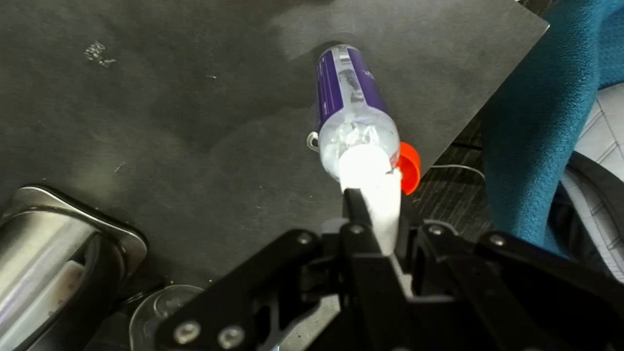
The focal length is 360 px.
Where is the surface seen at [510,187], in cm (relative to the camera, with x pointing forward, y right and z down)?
(59.9, 33.0, 2.0)

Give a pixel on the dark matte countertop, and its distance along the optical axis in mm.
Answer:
(195,126), 379 mm

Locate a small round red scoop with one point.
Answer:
(410, 166)

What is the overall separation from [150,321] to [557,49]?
685 millimetres

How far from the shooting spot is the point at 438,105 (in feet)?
1.185

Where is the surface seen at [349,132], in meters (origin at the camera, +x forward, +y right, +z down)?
(0.180, 0.019, -0.022)

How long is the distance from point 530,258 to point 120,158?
408 mm

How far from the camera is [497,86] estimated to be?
1.148 feet

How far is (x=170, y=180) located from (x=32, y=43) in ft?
0.593

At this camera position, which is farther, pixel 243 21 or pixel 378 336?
pixel 243 21

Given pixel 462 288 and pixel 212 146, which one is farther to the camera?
pixel 212 146

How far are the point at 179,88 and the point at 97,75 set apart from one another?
0.258 ft

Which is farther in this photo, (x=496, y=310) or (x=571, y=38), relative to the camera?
(x=571, y=38)

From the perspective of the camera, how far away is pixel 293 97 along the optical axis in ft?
1.179

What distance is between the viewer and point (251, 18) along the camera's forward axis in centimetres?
32.0

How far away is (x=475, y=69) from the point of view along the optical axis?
342 millimetres

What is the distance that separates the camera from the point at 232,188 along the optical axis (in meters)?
0.420

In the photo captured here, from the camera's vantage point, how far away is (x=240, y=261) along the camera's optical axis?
1.592 ft

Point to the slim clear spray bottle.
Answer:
(358, 127)

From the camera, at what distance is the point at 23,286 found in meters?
0.364
